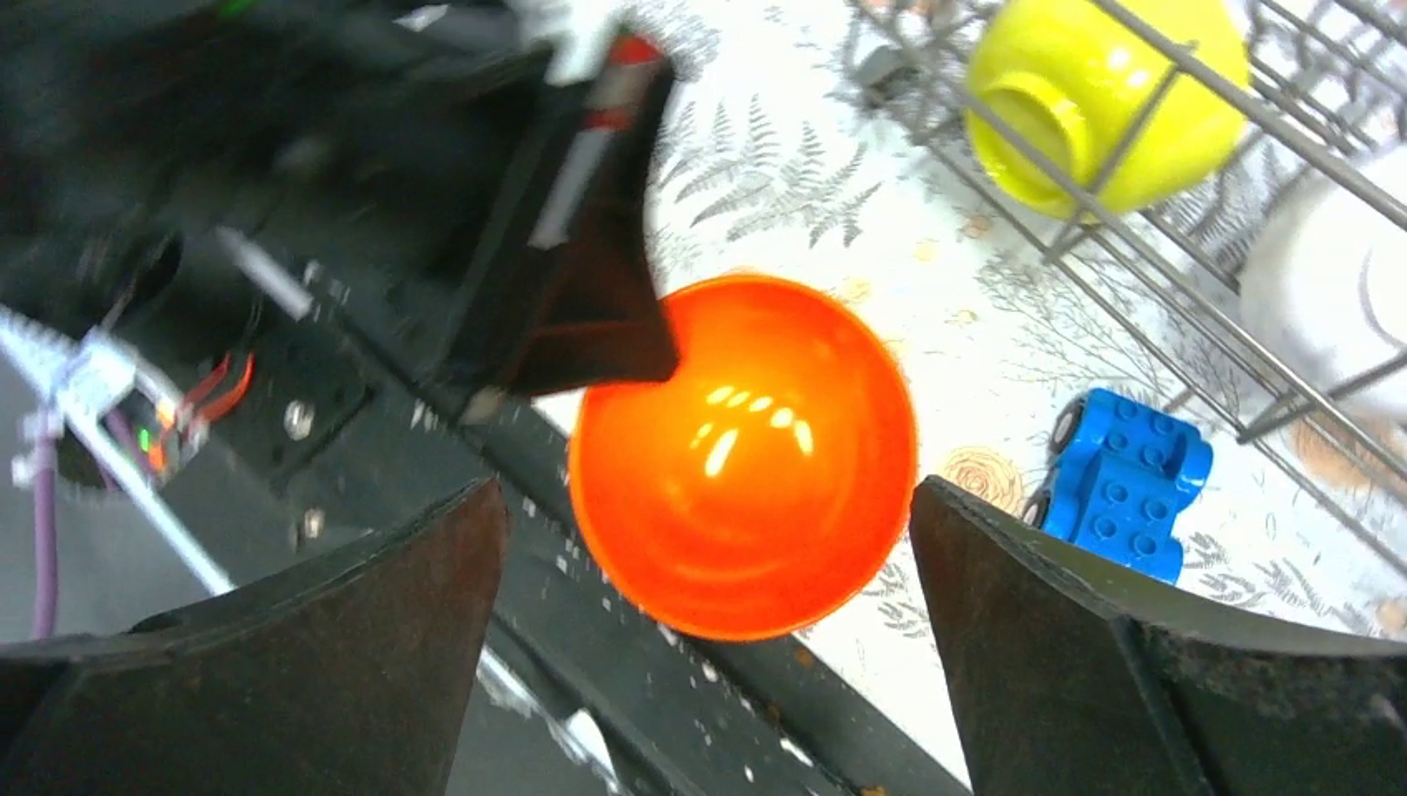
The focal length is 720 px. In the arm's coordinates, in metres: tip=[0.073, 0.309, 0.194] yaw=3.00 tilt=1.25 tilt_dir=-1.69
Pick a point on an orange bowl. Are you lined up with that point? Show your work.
Orange bowl: pixel (745, 463)
Where the gripper would land if it went straight down: (729, 566)
Error right in the picture ≈ 0.006 m
Error up in the picture ≈ 0.037 m
Picture right, in the arm's axes = (cos(yaw), sin(yaw)) = (cos(3.00), sin(3.00)) = (-0.990, 0.141)
Picture up, in the arm's axes = (-sin(yaw), cos(yaw)) = (-0.141, -0.990)
Move = error right · picture right + error up · picture up = 0.006 · (-0.990, 0.141) + 0.037 · (-0.141, -0.990) = (-0.011, -0.036) m
New position = tip + move = (0.073, 0.309) + (-0.011, -0.036) = (0.062, 0.273) m
Distance to move = √((-0.011)² + (-0.036)²) = 0.038 m
Lined up (within 0.02 m)? 0.038 ≥ 0.02, so no
